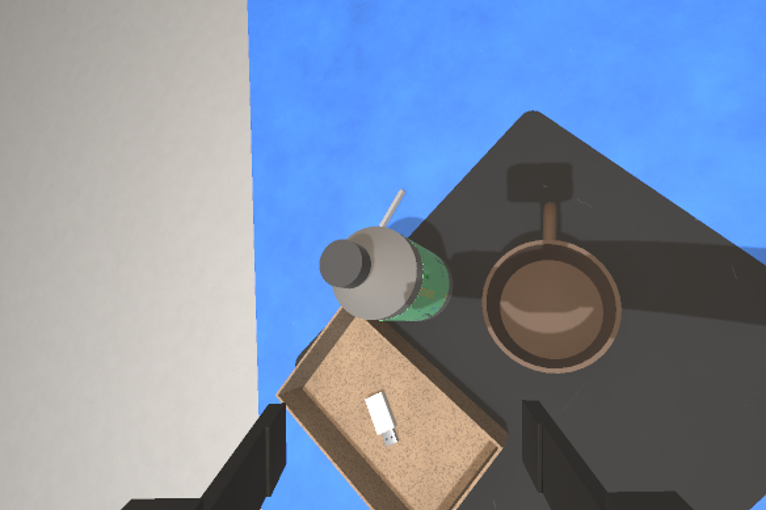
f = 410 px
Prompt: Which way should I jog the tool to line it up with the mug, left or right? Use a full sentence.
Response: With the gripper as reference, the mug sits to the right.

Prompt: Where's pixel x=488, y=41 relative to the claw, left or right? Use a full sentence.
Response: To line up with pixel x=488, y=41, the gripper must shift right.

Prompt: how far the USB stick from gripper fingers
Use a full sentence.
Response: Measured from the fingertips, the USB stick is 26.6 cm away.

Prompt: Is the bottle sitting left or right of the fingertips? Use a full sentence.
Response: For alignment with the bottle, the direction of travel is left.

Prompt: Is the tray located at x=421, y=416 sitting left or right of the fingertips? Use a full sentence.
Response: Measured against the claw, the tray lies right.

